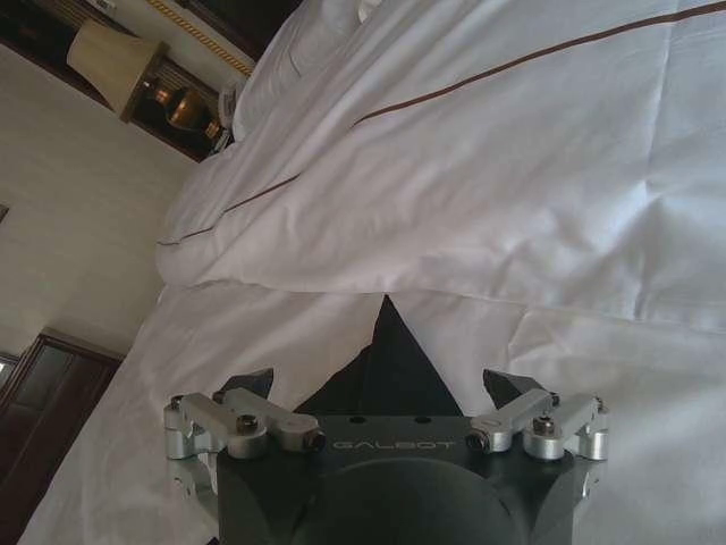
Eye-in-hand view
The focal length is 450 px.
[request] Which is the more distant of the spot at (623, 390) and the spot at (45, 123)?
[reply] The spot at (45, 123)
[request] In terms of depth, which comes first from the camera: the spot at (450, 43) or the spot at (40, 175)?
[reply] The spot at (450, 43)
[request] How far away from the viewer does the spot at (546, 313) sit, in centimetres? Roughly is fine.
[reply] 29 centimetres
